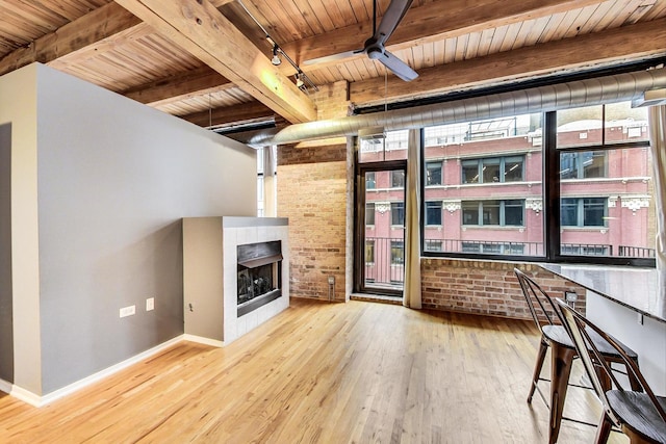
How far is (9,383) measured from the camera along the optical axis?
2.20 m

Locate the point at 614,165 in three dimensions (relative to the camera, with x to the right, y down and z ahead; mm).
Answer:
(3767, -752, 3623)

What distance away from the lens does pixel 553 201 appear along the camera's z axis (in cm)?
384

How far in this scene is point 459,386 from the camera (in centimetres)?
227

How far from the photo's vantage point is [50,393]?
210 centimetres

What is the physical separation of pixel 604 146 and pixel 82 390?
6352 millimetres

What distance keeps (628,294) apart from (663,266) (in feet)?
9.23

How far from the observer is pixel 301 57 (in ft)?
10.8

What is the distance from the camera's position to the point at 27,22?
2854 millimetres

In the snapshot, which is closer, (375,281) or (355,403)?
(355,403)

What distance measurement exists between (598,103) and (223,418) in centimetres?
463

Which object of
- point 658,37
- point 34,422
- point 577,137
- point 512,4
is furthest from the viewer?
point 577,137

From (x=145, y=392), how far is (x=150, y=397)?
0.35 ft

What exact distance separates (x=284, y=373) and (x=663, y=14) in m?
5.40

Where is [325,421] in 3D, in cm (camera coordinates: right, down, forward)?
(-5, 139, 189)

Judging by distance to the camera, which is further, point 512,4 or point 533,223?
point 533,223

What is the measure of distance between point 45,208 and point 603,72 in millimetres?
6190

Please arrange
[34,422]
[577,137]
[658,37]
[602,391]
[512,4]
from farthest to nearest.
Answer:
[577,137], [658,37], [512,4], [34,422], [602,391]

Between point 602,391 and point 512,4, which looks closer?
point 602,391

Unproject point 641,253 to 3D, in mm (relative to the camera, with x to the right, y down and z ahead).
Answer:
(4018, 407, 3525)

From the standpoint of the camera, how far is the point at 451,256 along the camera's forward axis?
14.2 ft

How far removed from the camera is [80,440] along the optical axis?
1.74 m

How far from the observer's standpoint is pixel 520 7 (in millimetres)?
2492
